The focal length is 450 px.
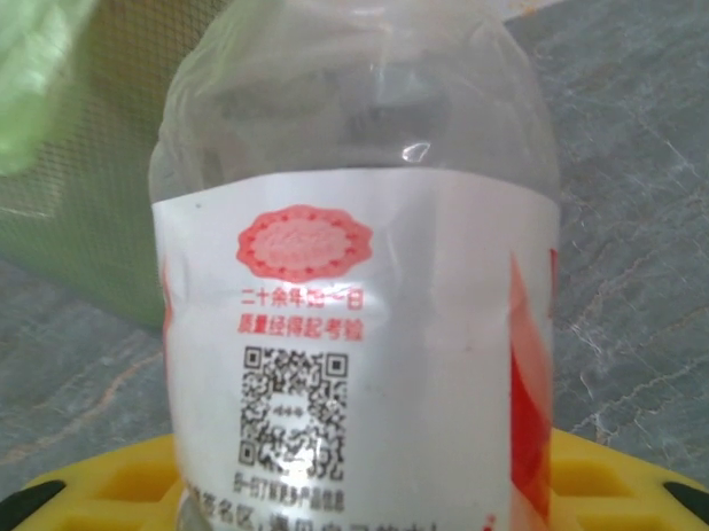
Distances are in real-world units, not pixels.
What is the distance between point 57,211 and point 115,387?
19.1cm

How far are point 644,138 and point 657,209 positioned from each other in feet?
0.184

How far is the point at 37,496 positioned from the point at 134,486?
14mm

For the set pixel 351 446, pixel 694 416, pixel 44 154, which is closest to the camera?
pixel 351 446

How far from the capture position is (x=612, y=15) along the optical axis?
341 millimetres

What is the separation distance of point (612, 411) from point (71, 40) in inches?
9.27

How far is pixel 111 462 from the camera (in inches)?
2.73

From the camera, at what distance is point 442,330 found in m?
0.052

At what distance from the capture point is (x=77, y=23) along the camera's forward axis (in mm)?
112

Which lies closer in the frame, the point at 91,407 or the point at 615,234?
the point at 615,234

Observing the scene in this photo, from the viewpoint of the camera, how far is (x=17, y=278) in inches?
16.91

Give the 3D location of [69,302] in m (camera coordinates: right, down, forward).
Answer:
(-0.241, 0.031, 0.379)

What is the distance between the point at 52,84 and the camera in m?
0.118

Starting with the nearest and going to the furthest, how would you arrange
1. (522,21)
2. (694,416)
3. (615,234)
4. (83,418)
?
(694,416)
(615,234)
(83,418)
(522,21)

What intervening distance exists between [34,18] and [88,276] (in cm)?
11.7

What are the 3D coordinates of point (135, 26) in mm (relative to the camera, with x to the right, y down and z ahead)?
(-70, -76, 142)

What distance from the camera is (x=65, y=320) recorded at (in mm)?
366

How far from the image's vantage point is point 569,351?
0.214m

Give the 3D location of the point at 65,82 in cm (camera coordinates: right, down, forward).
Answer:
(-7.7, -4.9, 11.9)

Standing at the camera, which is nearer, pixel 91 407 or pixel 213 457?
pixel 213 457

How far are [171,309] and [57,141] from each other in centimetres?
10.5

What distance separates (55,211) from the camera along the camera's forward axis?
15.5cm

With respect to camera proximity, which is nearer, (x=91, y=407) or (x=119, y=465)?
(x=119, y=465)
